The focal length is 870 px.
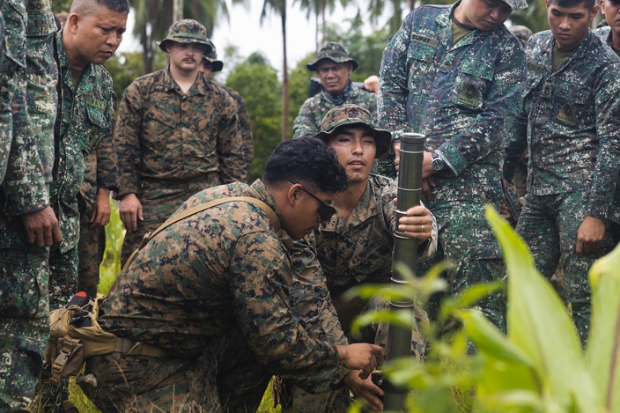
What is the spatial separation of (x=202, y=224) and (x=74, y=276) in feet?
3.34

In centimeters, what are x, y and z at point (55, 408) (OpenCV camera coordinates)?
(-118, 93, 406)

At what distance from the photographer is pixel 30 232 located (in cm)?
341

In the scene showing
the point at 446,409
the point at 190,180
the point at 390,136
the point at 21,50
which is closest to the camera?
the point at 446,409

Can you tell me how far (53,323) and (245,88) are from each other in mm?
32103

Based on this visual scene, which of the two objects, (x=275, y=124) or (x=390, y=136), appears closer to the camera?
(x=390, y=136)

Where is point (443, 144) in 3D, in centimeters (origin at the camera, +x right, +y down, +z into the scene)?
(75, -35, 488)

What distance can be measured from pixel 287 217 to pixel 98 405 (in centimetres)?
127

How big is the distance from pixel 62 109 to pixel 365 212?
5.36 ft

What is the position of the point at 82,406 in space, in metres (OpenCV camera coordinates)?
(-1.21, 1.06, 4.68)

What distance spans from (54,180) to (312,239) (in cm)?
132

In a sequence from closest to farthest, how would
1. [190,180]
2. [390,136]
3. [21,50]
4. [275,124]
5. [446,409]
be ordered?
[446,409] → [21,50] → [390,136] → [190,180] → [275,124]

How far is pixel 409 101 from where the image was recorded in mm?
5224

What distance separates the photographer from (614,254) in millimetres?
1592

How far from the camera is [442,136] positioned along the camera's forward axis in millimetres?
5015

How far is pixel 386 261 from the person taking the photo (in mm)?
4631

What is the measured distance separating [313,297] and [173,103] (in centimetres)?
294

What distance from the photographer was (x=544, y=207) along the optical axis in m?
5.48

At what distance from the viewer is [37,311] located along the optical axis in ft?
11.3

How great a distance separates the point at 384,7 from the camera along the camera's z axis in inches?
1610

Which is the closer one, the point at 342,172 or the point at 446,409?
the point at 446,409

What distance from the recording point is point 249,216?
12.0 feet
